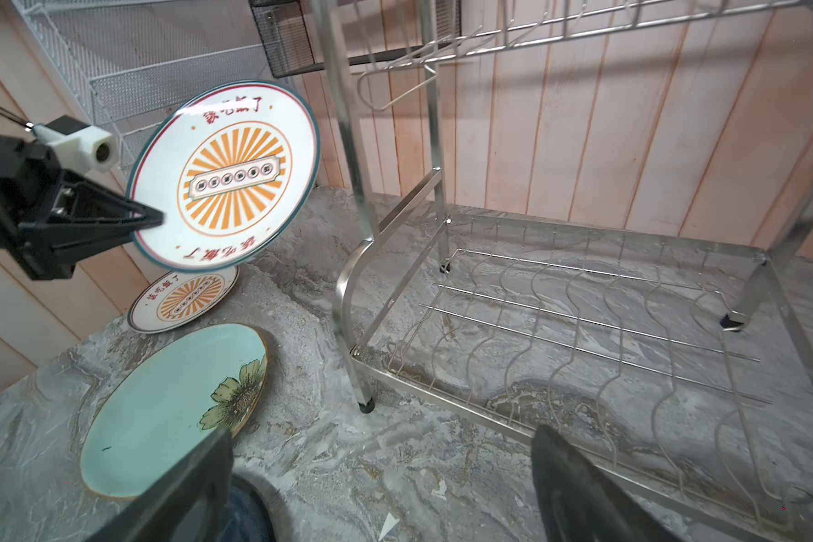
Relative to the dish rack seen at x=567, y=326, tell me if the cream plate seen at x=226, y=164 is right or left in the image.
left
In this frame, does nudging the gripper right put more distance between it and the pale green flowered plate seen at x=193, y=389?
yes
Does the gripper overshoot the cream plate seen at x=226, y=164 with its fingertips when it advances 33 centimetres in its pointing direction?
yes
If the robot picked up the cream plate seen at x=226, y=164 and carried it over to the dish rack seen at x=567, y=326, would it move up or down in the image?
down
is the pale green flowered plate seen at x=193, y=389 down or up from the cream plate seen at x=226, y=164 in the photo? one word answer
down
